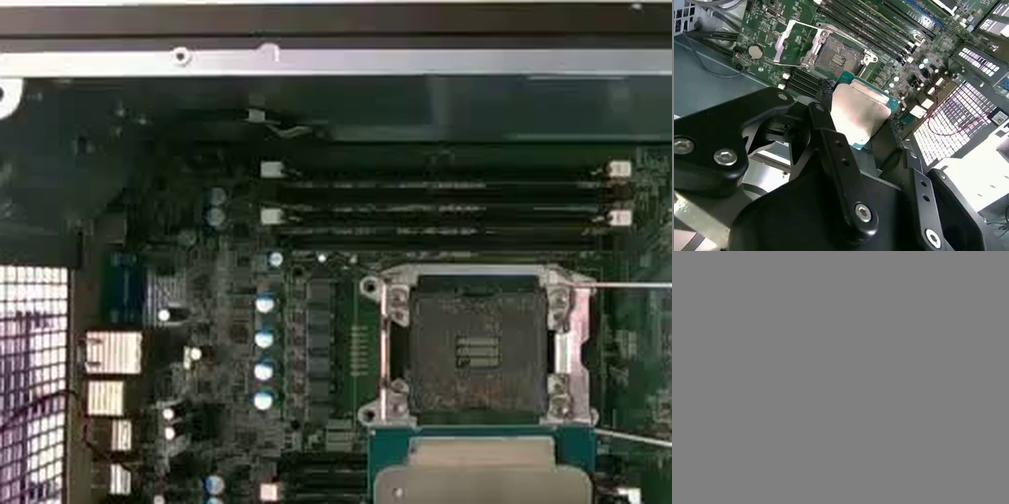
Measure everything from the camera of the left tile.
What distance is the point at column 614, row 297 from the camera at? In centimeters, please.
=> Approximately 33.0 centimeters
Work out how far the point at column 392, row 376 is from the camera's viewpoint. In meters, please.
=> Approximately 0.340 meters
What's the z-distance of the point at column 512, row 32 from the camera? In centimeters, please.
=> Approximately 19.3 centimeters
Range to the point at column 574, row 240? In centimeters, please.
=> Approximately 33.1 centimeters
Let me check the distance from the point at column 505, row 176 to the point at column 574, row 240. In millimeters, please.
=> Approximately 41 millimeters
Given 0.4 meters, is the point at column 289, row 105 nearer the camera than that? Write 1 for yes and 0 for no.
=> 1
